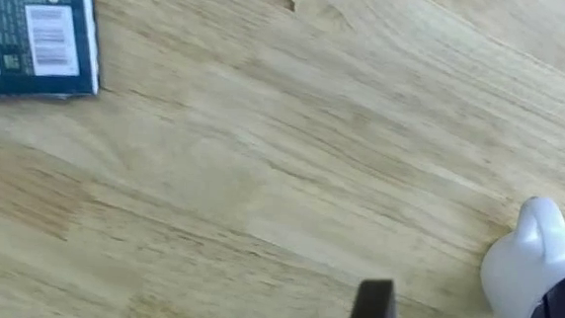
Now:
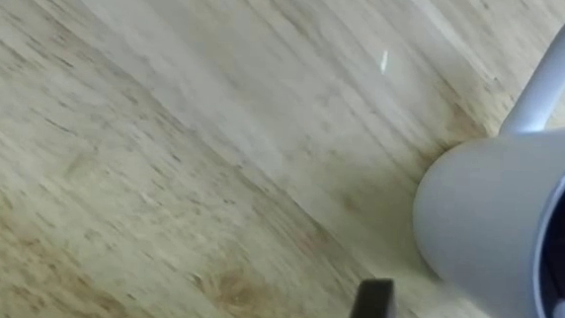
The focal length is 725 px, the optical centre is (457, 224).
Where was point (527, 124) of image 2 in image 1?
[524, 243]
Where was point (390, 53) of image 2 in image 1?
[443, 210]
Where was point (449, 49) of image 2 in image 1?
[475, 193]
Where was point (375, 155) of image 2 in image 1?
[452, 263]
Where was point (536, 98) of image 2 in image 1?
[523, 231]
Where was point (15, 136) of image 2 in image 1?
out of view
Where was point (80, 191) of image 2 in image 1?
out of view
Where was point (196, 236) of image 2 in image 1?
out of view
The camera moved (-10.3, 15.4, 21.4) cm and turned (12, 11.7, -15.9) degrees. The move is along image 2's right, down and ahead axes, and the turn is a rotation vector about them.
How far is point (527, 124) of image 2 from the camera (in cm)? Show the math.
Same point in image 1: (524, 243)
Lens distortion: small
Without the rotation = (524, 243) rotated by (-12, -11.7, 15.9) degrees = (347, 394)
Parallax in y = 394 − 124 = 270 px
Pixels from centre = 394 − 224 = 170 px
Depth = (focal length × move down − pixels from centre × move ahead) ÷ parallax = (725 × 15.4 − 170 × 21.4) ÷ 270 = (11165 − 3638) ÷ 270 = 7527 ÷ 270 = 27.9 cm
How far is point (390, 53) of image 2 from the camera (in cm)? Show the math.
Same point in image 1: (443, 210)
Lens distortion: small
Without the rotation = (443, 210) rotated by (-12, -11.7, 15.9) degrees = (275, 339)
Parallax in y = 339 − 53 = 286 px
Pixels from centre = 339 − 224 = 115 px
Depth = (focal length × move down − pixels from centre × move ahead) ÷ parallax = (725 × 15.4 − 115 × 21.4) ÷ 286 = (11165 − 2461) ÷ 286 = 8704 ÷ 286 = 30.4 cm
